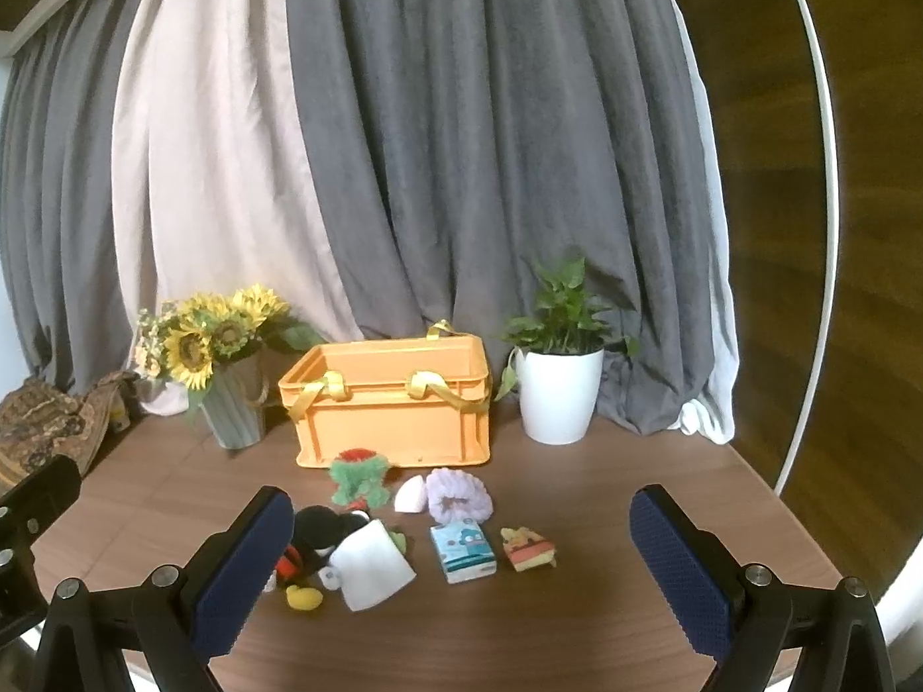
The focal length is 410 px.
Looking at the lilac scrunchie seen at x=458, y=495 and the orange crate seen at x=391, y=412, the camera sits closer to the lilac scrunchie.
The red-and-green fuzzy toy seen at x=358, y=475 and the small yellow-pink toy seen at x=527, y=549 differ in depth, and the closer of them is the small yellow-pink toy.
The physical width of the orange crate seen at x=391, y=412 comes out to 11.2 inches.
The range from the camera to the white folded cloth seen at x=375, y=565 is 14.8 inches.
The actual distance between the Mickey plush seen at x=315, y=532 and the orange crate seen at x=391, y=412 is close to 7.8 inches.
